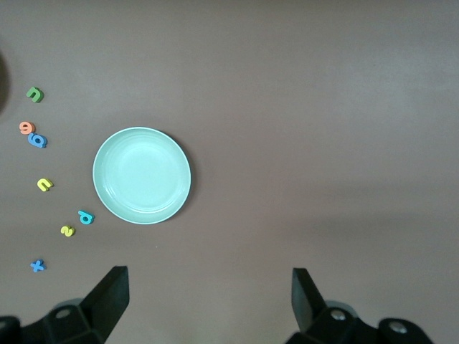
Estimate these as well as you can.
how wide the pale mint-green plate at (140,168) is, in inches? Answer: Somewhere near 7.8 in.
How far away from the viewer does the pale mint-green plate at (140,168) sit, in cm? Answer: Estimated at 57.2 cm.
